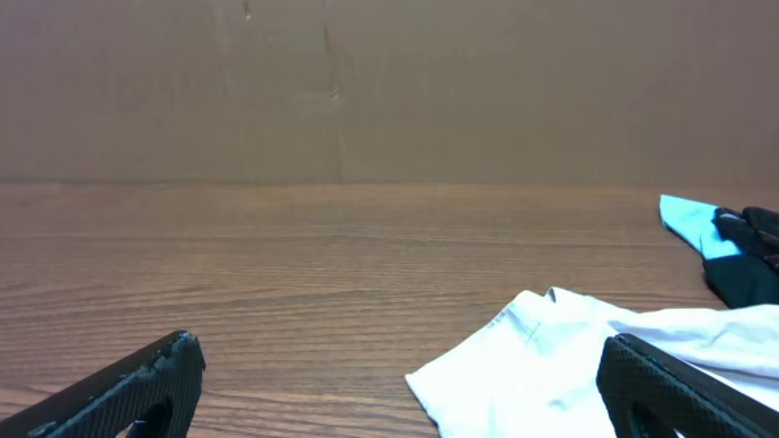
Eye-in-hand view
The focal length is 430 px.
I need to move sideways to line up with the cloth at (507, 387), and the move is 7 centimetres right.
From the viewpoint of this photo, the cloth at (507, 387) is 30 centimetres away.
